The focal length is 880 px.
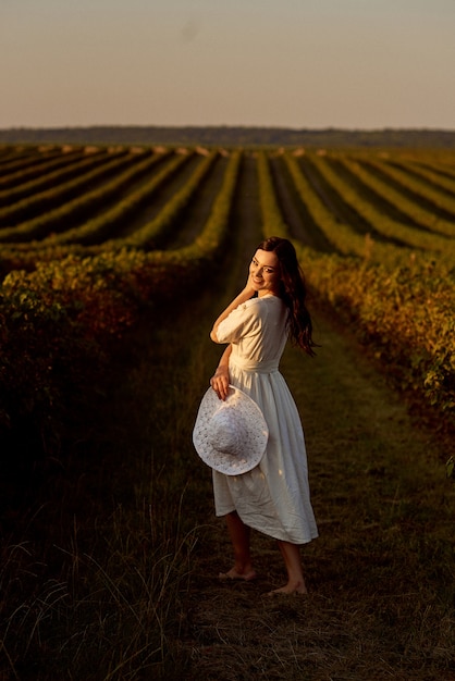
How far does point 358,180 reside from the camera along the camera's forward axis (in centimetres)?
7231

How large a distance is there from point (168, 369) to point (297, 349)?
4422 mm

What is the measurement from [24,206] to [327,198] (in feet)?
86.4

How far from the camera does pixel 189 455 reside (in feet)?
28.0

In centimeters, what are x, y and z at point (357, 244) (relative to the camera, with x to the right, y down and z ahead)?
(608, -450, 4106)

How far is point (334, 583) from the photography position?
18.6ft

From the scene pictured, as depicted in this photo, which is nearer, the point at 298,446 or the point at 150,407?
the point at 298,446

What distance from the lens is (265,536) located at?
6812 mm

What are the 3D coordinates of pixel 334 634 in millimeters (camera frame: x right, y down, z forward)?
(557, 1529, 4566)

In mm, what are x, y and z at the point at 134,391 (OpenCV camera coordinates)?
(-1198, 651, 11312)

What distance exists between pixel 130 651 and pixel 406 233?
4380cm

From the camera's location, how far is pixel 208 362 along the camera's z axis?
545 inches

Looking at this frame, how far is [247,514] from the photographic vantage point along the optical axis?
17.4 feet

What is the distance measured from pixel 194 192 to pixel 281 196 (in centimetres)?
686

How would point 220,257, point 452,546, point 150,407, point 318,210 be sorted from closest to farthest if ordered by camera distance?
point 452,546 < point 150,407 < point 220,257 < point 318,210

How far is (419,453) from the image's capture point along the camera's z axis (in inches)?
376

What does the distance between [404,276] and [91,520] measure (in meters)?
9.16

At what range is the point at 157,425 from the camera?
941 cm

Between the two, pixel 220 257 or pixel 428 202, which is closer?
pixel 220 257

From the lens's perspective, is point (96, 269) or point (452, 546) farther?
point (96, 269)

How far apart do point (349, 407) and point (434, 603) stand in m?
6.71

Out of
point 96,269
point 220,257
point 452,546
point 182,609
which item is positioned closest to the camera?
point 182,609

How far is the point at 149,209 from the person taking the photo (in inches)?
2152
